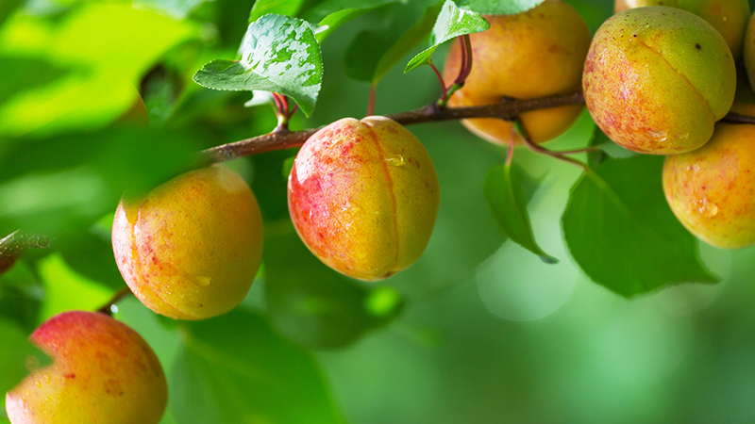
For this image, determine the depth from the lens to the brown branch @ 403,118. 27.4cm
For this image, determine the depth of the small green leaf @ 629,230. 31.1cm
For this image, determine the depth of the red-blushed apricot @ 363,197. 23.7cm
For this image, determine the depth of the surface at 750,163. 25.9cm
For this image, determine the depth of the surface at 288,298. 34.4cm
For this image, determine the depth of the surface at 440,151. 37.4cm
